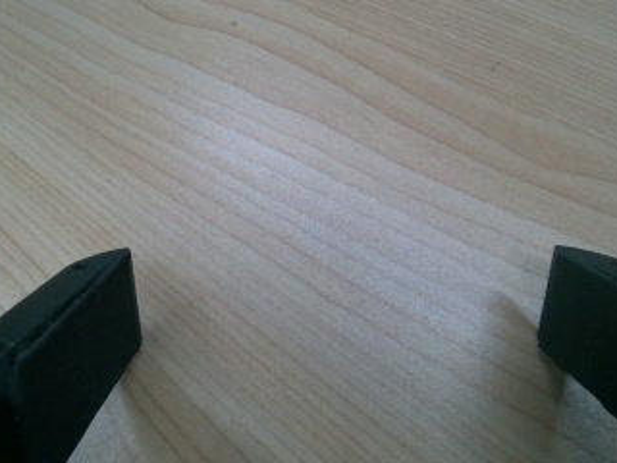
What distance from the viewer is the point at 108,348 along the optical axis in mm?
72

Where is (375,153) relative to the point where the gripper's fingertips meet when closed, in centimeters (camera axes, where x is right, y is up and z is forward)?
(1.3, 2.9, 0.7)

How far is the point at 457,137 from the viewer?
0.12 meters

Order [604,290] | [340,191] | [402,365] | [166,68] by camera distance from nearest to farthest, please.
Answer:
[604,290], [402,365], [340,191], [166,68]

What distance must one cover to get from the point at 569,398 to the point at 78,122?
14.7cm

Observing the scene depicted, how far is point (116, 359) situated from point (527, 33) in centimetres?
15.8

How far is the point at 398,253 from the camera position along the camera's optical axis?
0.346 ft

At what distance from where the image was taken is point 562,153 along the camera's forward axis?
12.1cm

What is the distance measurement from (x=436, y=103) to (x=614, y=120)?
5.2 cm

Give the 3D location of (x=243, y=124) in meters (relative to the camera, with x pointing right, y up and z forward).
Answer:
(-0.019, 0.032, 0.124)

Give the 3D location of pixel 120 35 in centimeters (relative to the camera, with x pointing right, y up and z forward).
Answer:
(-6.5, 6.8, 14.2)

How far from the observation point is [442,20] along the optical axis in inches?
5.78

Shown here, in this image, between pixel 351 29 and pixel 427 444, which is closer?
pixel 427 444

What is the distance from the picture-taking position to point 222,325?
97 mm

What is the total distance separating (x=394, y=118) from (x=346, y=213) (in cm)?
3.6

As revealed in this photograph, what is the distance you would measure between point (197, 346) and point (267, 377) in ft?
0.06

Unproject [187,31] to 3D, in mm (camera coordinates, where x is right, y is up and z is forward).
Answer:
(-42, 69, 143)

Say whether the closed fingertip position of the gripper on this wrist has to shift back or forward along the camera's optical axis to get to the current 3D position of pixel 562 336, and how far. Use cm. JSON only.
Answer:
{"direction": "back", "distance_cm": 3.4}

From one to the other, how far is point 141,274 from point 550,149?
0.384ft

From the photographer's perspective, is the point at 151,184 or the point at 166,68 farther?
the point at 166,68

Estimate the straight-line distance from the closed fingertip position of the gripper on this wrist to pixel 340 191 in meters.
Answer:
0.02

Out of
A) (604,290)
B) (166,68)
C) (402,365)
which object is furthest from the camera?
(166,68)

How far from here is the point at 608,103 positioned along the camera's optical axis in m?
0.13

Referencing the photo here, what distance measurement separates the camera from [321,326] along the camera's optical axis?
97 mm

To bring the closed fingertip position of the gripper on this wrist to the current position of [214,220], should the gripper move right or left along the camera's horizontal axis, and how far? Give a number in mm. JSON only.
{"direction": "left", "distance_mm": 30}

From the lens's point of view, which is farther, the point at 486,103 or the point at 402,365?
the point at 486,103

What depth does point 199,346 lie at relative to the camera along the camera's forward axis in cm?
9.4
